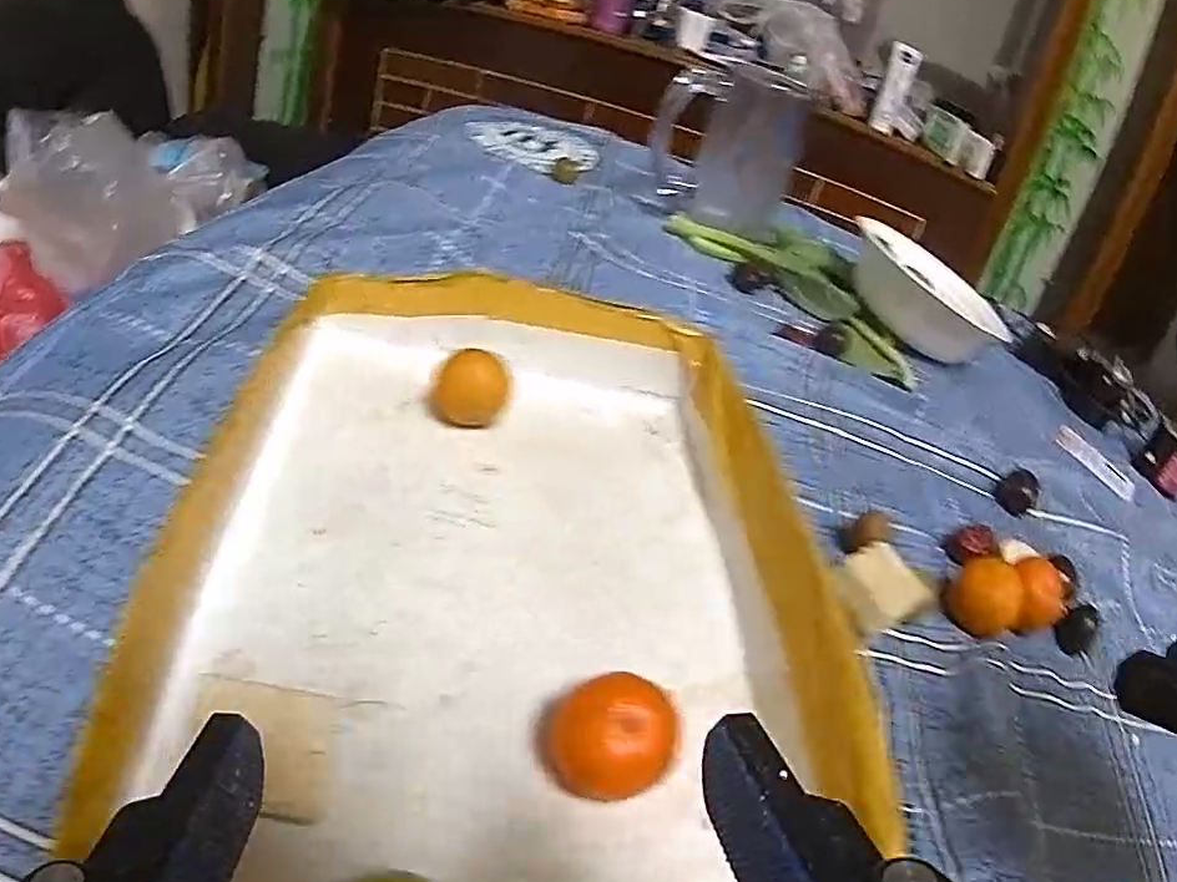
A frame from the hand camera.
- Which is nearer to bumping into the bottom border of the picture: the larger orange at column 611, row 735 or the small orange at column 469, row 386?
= the larger orange
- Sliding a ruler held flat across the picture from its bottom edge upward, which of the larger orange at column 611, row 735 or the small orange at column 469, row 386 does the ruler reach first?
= the larger orange
